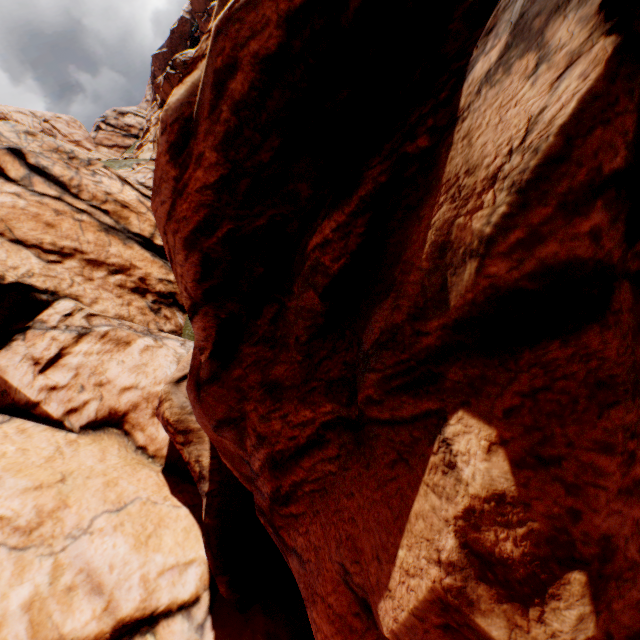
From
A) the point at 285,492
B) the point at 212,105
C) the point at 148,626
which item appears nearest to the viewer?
the point at 212,105

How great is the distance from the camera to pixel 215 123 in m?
3.60

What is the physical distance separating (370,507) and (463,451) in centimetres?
132

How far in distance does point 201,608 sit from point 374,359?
8.19 metres

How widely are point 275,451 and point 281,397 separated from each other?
0.73m

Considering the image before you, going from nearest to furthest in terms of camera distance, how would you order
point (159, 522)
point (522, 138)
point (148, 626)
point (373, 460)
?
point (522, 138) < point (373, 460) < point (148, 626) < point (159, 522)

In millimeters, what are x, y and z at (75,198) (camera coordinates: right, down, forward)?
(-13670, -6793, 17891)

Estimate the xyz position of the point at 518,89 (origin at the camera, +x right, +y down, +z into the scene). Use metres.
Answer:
(1.25, -1.46, 2.02)

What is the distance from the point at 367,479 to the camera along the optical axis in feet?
10.7

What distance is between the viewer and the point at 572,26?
174 cm

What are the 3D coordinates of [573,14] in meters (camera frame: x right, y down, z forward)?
(1.38, -1.66, 1.74)

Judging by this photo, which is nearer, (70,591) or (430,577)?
(430,577)

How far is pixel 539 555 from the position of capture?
6.08ft

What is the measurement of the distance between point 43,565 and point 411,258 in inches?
412

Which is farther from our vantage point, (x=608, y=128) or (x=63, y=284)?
(x=63, y=284)

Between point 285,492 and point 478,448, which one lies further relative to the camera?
point 285,492

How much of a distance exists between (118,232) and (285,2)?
1972 centimetres

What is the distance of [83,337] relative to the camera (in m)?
13.1

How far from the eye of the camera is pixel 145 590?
23.7ft

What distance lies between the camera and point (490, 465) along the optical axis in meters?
2.05

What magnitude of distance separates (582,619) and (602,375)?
1322 mm

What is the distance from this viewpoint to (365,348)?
327 cm

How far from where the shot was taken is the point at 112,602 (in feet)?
22.9
